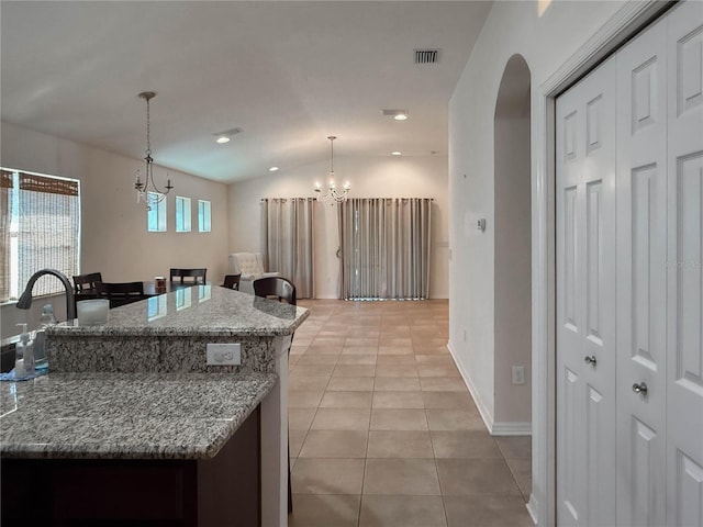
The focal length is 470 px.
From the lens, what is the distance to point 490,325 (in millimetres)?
3266

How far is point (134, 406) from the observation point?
130 cm

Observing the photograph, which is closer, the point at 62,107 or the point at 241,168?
the point at 62,107

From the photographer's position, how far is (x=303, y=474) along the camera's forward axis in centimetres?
269

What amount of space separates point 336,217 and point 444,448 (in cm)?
775

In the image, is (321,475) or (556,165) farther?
(321,475)

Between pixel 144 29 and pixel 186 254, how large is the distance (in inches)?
226

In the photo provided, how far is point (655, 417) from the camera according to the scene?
135 cm

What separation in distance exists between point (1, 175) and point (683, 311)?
5560 millimetres

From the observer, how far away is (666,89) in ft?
4.18

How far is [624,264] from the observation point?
1507mm

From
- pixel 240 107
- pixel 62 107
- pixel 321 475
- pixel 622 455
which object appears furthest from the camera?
pixel 240 107

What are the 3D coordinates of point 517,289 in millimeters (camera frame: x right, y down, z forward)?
(1099, 170, 3115)

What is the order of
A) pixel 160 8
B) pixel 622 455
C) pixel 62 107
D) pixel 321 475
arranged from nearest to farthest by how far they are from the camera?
pixel 622 455 < pixel 321 475 < pixel 160 8 < pixel 62 107

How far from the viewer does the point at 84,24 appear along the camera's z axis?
327 cm

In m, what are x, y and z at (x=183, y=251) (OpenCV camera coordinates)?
(-3.08, -0.21, 8.68)

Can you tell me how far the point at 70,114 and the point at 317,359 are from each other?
143 inches

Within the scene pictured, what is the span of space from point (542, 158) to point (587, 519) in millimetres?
1479

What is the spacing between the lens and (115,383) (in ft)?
4.93

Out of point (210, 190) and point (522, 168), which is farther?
point (210, 190)

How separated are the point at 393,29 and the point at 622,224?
9.03ft

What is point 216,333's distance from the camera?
160 cm

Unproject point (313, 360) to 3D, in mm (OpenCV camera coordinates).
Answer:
(-414, 1061, 5148)
